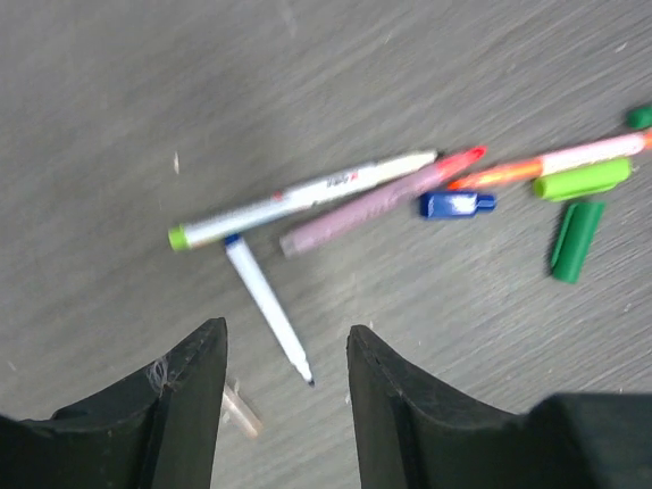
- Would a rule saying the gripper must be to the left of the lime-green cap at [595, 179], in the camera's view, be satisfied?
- yes
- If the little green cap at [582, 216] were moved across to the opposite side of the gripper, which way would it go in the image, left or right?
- left
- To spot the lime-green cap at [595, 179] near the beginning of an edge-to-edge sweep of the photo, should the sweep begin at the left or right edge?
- right
